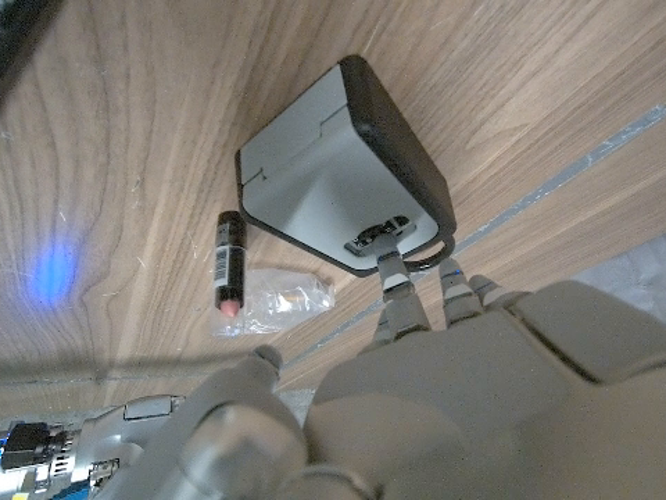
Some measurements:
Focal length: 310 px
how much behind the spot at (175, 209) is the spot at (249, 340)
Report lengths in cm. Answer in a sentence.
Along the optical axis, the spot at (249, 340) is offset behind the spot at (175, 209) by 23.9 centimetres.
how much behind the spot at (472, 152) is the spot at (126, 336)
Report lengths in cm. Answer in a sentence.
Along the optical axis, the spot at (126, 336) is offset behind the spot at (472, 152) by 18.0 centimetres.
how much behind the spot at (326, 114) is the spot at (163, 189)
Report lengths in cm. Answer in a sentence.
Along the optical axis, the spot at (163, 189) is offset behind the spot at (326, 114) by 6.1 centimetres.
